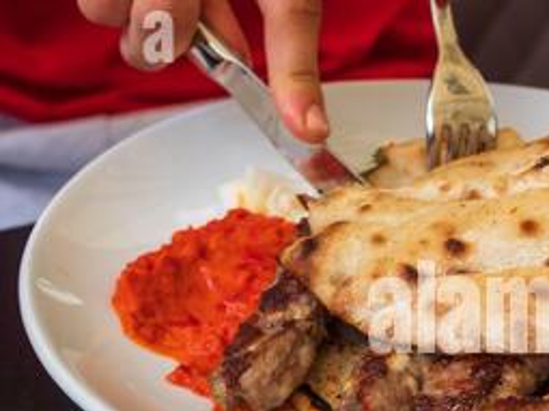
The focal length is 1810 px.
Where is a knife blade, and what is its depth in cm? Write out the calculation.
Position in the image: (268, 112)
Edges: (194, 37), (339, 186)
Apparent span = √((339 − 194)² + (186 − 37)²) = 208 px
Physical span ≈ 7.6 cm
Depth = focal length × physical span ÷ apparent span = 1810 × 7.6 ÷ 208 = 66.1 cm
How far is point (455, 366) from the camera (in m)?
0.539
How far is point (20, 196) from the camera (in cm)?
80.5
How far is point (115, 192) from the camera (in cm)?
68.0
